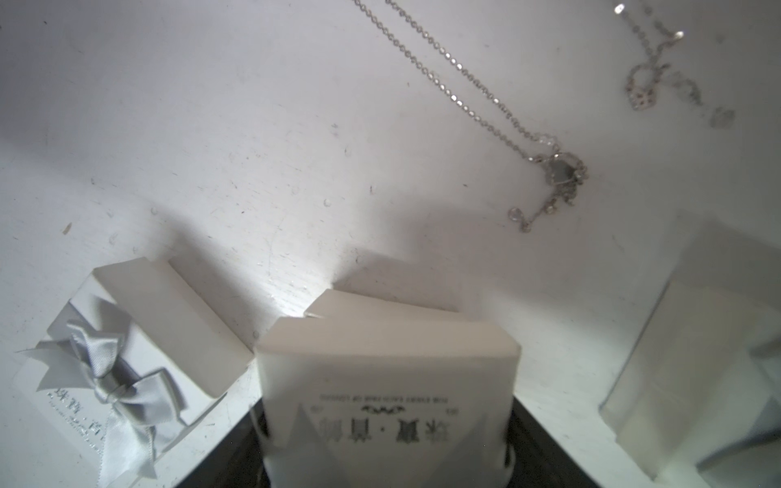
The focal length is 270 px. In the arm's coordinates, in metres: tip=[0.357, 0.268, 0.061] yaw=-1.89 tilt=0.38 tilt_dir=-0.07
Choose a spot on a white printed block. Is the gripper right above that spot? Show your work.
White printed block: at (388, 380)
Going straight down, the gripper lands at: (390, 397)
Offset right in the picture ≈ 0.002 m
Offset up in the picture ≈ 0.020 m
Picture right, in the arm's axes = (cos(yaw), sin(yaw)) = (cos(-1.89), sin(-1.89)) = (-0.314, -0.949)
Picture up, in the arm's axes = (-sin(yaw), cos(yaw)) = (0.949, -0.314)
Move = offset right · picture right + offset up · picture up = 0.002 · (-0.314, -0.949) + 0.020 · (0.949, -0.314) = (0.018, -0.008) m
New position = tip + move = (0.357, 0.268) + (0.018, -0.008) = (0.375, 0.260) m
Length of the move = √(0.018² + (-0.008)²) = 0.01970 m
Lined up (within 0.02 m)? 0.01970 < 0.02, so yes
